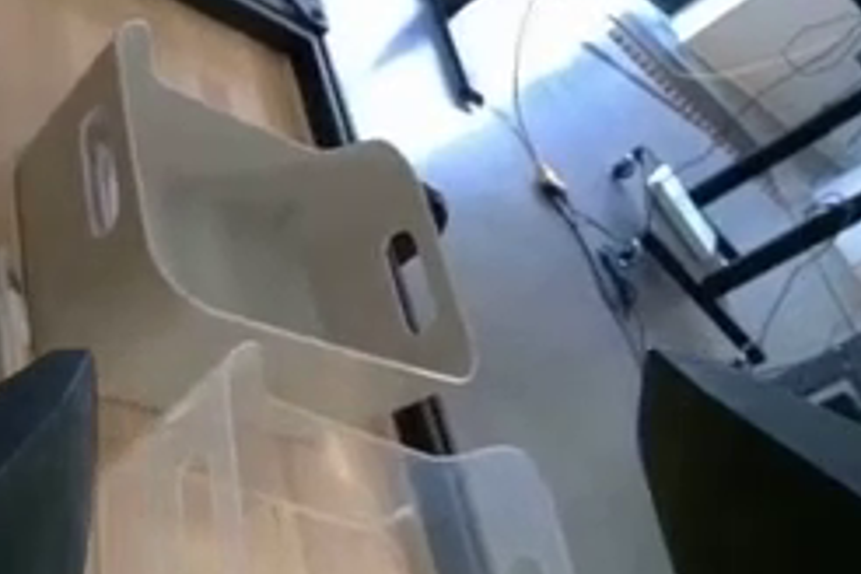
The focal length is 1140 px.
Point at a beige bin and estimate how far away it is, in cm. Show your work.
Pixel: (208, 232)
Edge pixels: (21, 158), (464, 376)
Apparent size = √((464 - 21)² + (376 - 158)²) = 494 px
Real size ≈ 22.0 cm
Depth = focal length · real size / apparent size = 1140 · 22.0 / 494 = 50.8 cm
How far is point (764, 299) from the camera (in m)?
3.56
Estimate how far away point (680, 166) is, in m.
4.00
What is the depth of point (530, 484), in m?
0.50
